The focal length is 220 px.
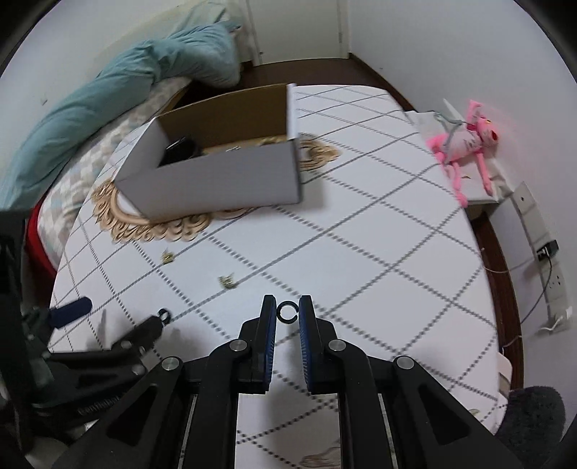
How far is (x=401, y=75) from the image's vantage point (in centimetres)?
87.8

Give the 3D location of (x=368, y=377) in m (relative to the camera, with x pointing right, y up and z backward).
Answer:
(0.024, -0.039, -0.054)

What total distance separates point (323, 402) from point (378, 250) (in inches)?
4.93

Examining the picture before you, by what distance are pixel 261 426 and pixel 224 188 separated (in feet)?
0.636

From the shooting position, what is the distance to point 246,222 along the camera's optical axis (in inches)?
7.97

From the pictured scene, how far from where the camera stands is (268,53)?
1545 mm

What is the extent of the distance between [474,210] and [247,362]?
2.522 feet

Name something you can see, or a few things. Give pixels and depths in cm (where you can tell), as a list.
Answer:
- small black ring (287, 312)
- pink plush toy (465, 141)
- round table (379, 253): 17.2 cm

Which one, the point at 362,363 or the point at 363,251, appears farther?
the point at 363,251

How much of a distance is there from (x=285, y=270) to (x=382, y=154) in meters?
0.175

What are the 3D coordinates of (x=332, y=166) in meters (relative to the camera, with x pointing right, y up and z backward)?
(0.049, 0.084, -0.224)

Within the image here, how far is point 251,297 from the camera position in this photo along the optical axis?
0.169 m

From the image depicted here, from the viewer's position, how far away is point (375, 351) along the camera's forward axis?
0.138 m

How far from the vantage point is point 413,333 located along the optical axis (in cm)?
13.8

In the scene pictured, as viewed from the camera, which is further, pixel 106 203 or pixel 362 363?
pixel 106 203

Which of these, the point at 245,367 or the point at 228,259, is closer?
the point at 245,367

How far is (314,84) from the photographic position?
125.9 cm

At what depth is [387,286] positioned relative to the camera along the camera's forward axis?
0.158 metres
